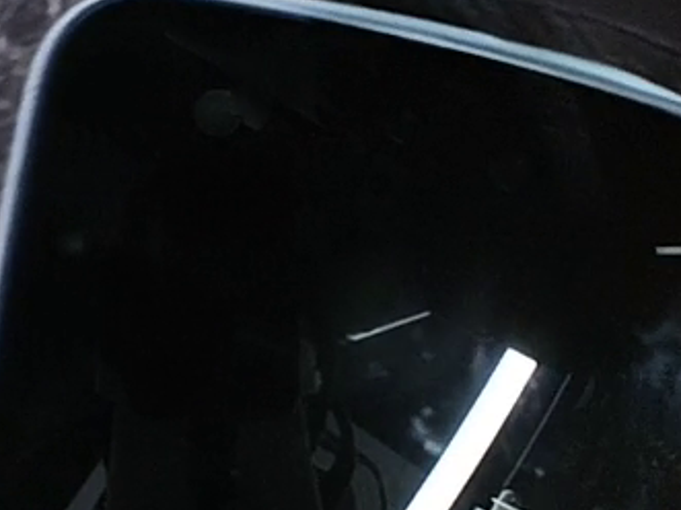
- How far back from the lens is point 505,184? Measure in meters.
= 0.086
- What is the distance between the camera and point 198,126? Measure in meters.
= 0.078
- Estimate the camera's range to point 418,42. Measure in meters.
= 0.080
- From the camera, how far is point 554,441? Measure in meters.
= 0.091
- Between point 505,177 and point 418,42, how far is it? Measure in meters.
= 0.020
